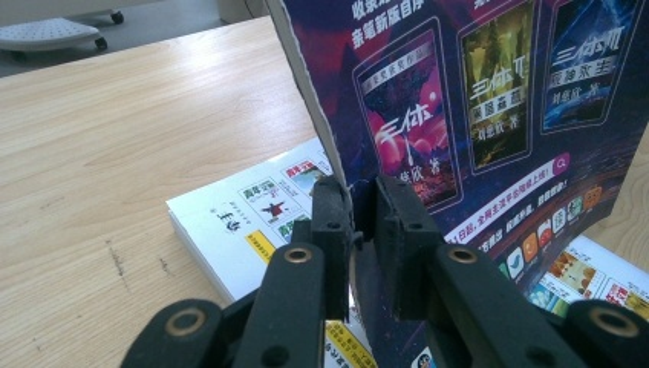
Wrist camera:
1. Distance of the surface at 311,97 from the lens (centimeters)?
8.8
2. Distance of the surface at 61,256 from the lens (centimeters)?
19.2
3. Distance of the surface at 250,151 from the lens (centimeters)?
26.9
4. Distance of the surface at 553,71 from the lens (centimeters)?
14.6
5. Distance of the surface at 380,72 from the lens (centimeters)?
9.5
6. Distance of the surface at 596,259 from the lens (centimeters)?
19.9
